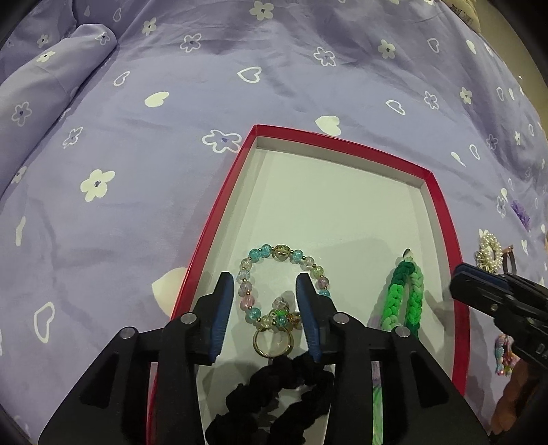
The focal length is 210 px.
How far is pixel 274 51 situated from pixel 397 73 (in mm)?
241

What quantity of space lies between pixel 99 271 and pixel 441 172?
16.11 inches

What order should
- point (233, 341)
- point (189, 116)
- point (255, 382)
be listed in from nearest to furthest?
1. point (255, 382)
2. point (233, 341)
3. point (189, 116)

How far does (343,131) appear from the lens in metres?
0.245

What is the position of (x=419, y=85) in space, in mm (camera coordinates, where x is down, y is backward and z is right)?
(-285, -270, 313)

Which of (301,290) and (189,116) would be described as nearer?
(301,290)

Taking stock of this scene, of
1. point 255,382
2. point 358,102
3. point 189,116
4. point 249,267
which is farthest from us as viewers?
point 358,102

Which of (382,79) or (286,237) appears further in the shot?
(382,79)

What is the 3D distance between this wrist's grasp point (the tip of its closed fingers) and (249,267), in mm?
18

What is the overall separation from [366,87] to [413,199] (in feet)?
0.703

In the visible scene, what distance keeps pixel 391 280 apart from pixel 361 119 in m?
0.225

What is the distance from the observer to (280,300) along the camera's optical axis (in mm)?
135

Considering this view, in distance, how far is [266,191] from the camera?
184 mm

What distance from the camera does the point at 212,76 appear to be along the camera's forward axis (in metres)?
0.255

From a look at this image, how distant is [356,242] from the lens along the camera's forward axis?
0.162 m

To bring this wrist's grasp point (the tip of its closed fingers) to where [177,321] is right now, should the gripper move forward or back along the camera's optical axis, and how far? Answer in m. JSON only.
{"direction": "back", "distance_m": 0.056}

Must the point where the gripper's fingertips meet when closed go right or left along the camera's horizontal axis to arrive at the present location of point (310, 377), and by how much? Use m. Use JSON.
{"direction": "right", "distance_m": 0.026}

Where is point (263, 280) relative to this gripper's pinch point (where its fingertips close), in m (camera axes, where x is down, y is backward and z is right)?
(0.003, -0.011, 0.000)

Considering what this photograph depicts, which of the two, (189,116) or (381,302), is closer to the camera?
(381,302)

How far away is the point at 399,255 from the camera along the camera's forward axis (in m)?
0.157

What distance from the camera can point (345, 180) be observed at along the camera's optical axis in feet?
0.649

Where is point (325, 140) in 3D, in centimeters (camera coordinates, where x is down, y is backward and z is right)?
(-8.6, -19.8, 6.2)

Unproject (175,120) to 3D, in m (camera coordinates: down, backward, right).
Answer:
(-0.125, -0.214, -0.106)

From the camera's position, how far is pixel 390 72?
0.880 feet

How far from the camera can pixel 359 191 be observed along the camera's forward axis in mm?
192

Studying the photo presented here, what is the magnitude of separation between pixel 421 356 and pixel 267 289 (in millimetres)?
104

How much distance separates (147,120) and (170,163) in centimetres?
9.6
